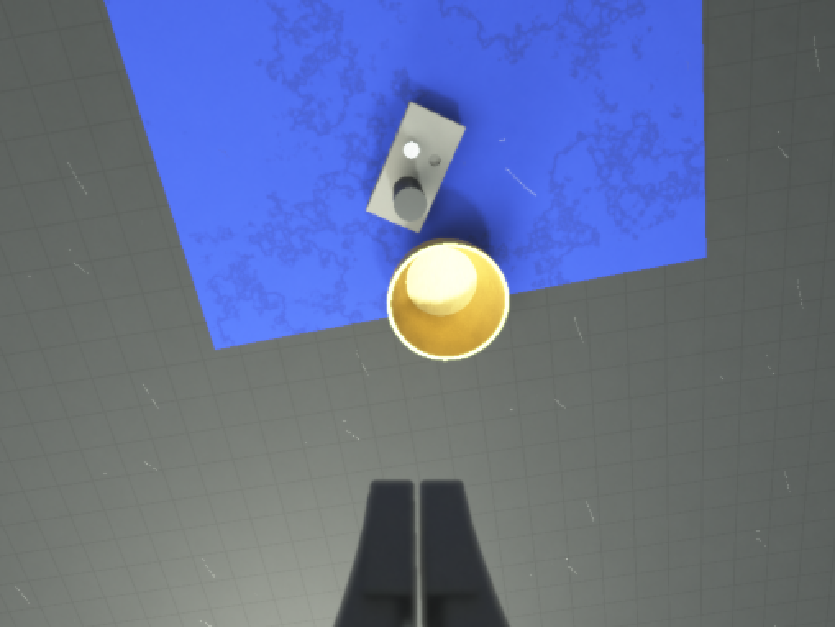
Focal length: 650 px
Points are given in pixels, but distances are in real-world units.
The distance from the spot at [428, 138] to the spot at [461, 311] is 5.1 inches.
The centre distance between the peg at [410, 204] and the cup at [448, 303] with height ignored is 2.9 inches.
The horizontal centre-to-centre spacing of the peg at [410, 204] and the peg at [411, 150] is 1.1 inches.
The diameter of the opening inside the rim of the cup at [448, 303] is 3.0 inches.
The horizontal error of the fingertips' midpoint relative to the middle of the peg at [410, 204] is 0.4 inches.
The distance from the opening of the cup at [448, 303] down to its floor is 2.1 inches.
